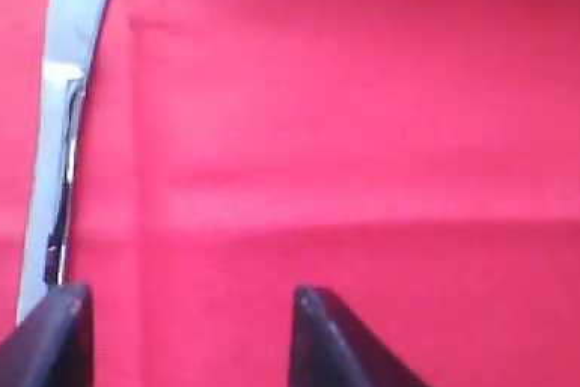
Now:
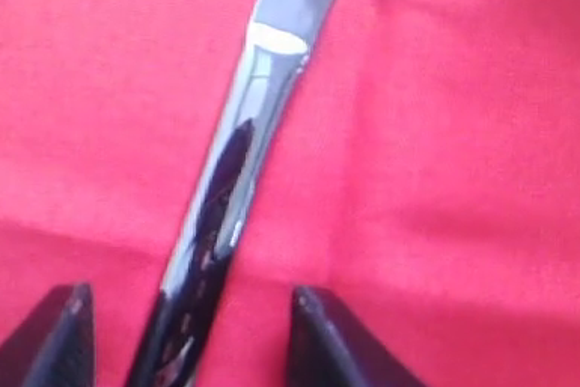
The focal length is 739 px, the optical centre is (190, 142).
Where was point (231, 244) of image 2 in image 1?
[64, 222]
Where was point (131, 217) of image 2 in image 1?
out of view
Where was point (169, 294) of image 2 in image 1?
[29, 265]
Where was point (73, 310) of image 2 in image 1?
on the gripper
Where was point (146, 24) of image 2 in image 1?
out of view
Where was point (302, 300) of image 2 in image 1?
on the gripper
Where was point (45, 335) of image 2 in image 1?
on the gripper
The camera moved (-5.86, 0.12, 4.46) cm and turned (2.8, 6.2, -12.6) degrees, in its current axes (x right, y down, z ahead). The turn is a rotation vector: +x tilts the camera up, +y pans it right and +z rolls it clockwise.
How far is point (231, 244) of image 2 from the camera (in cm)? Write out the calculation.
Same point in image 1: (64, 222)
Lens distortion: small
Without the rotation = (64, 222) rotated by (-2.8, -6.2, 12.6) degrees = (-40, 222)
Disparity in x = -40 - 231 = -271 px
Pixels from centre = -40 - 190 = -230 px
Depth = (focal length * move right - pixels from centre * move ahead) / disparity = (739 * (-5.86) - (-230) * 4.46) / (-271) = (-4330.54 - (-1025.8)) / (-271) = -3304.74 / (-271) = 12.2 cm
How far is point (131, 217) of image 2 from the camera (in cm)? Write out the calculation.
Same point in image 1: out of view, so can't triangulate
Depth ~ 12.3 cm
